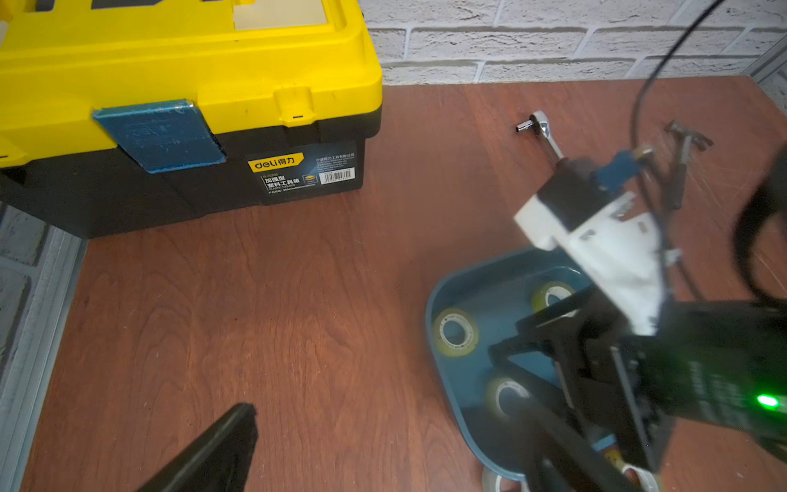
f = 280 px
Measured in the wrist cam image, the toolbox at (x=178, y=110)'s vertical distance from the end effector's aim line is 8.4 centimeters up.
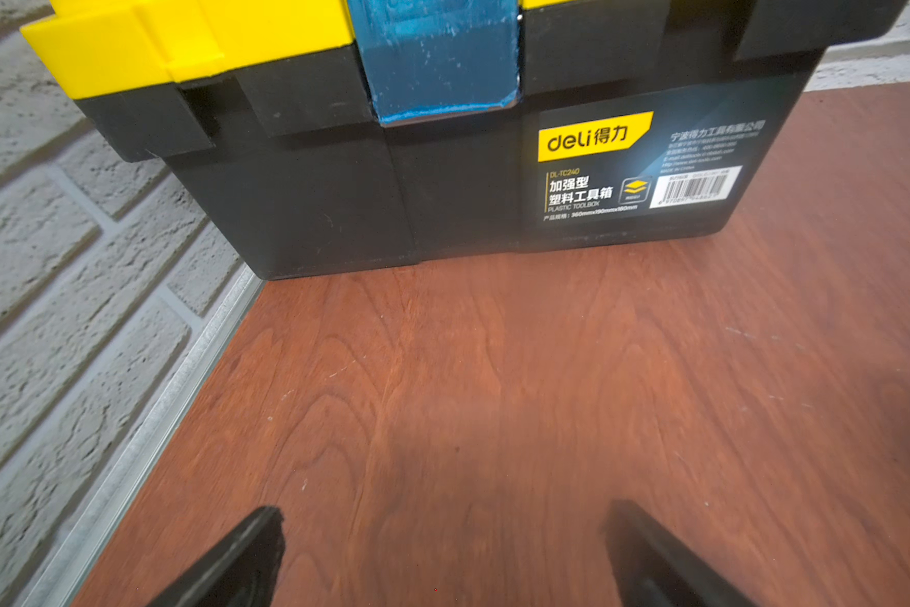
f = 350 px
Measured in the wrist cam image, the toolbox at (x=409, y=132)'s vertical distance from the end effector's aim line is 8.7 centimeters up.
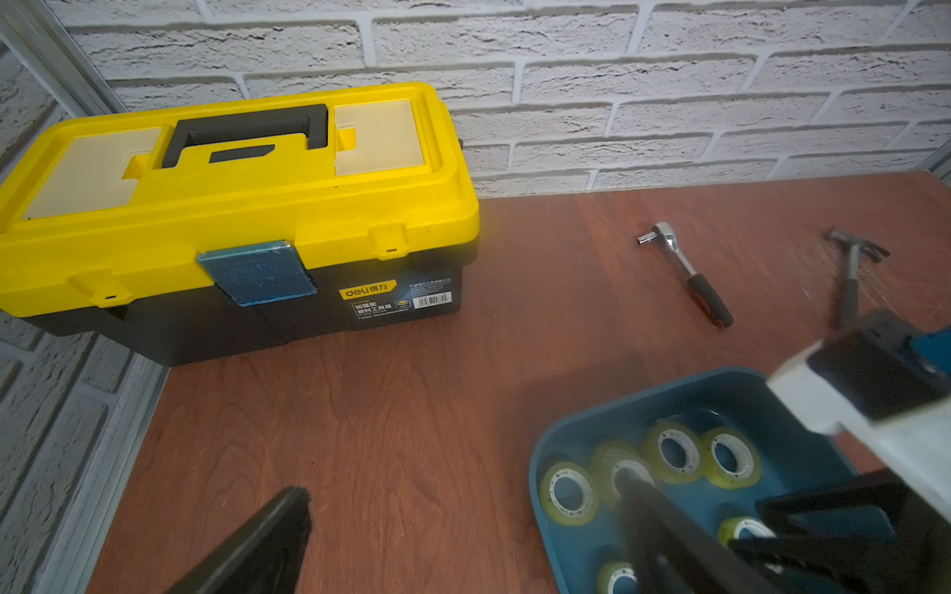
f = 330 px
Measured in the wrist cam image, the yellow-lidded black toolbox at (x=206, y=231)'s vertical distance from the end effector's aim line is 2.4 centimeters up.
